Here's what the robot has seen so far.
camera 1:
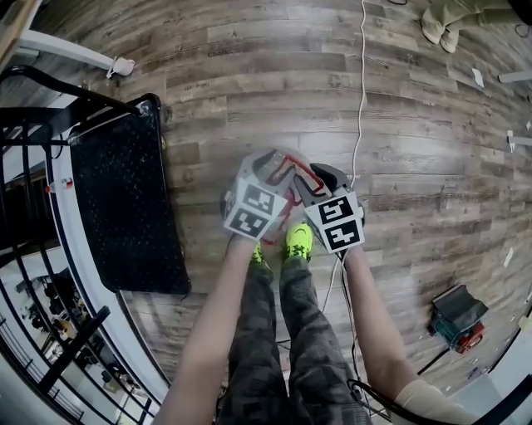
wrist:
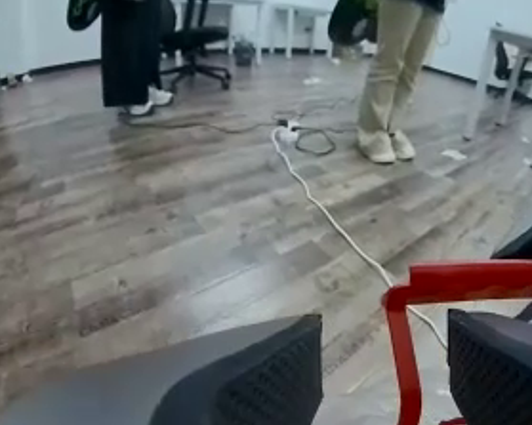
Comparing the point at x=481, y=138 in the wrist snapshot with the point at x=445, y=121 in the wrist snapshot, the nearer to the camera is the point at x=481, y=138 in the wrist snapshot.
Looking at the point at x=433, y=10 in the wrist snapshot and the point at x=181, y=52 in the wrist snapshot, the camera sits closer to the point at x=433, y=10 in the wrist snapshot.
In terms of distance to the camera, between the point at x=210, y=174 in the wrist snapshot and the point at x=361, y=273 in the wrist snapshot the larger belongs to the point at x=210, y=174 in the wrist snapshot.
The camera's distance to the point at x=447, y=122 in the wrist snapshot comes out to 1.8 m.
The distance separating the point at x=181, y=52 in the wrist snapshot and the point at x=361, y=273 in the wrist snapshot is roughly 2.3 m.
